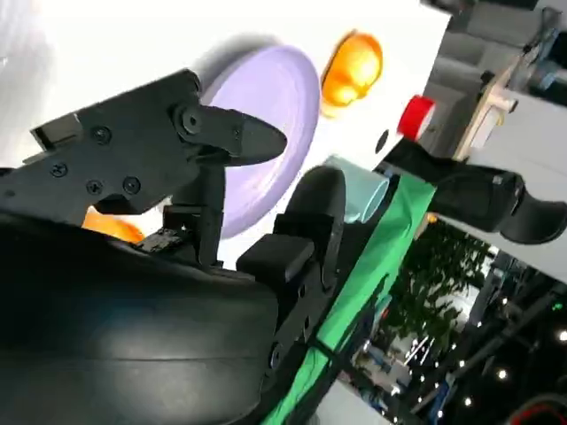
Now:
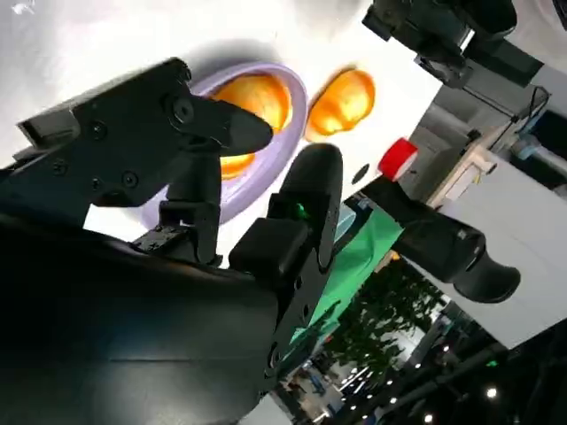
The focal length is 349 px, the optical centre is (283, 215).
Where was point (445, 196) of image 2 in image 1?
[470, 145]
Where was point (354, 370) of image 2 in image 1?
[415, 341]
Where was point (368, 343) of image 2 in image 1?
[423, 312]
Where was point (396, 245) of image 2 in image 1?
[432, 207]
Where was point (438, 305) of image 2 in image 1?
[486, 258]
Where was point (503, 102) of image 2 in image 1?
[511, 34]
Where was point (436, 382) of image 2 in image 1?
[502, 337]
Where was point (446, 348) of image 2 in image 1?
[504, 300]
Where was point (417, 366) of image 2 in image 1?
[479, 324]
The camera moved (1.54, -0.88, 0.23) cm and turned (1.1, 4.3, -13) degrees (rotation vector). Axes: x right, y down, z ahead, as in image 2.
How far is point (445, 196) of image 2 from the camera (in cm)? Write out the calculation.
Same point in image 1: (470, 145)
Lens distortion: small
Corrected for the turn = (470, 145) rotated by (-1.1, -4.3, 13) degrees = (447, 194)
Parallax in x = 447 − 445 = 2 px, too small to triangulate
Estimated depth ≈ 198.0 cm
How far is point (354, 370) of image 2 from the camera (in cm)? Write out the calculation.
Same point in image 1: (415, 341)
Lens distortion: small
Corrected for the turn = (415, 341) rotated by (-1.1, -4.3, 13) degrees = (355, 369)
Parallax in x = 355 − 354 = 1 px, too small to triangulate
Estimated depth ≈ 412.3 cm
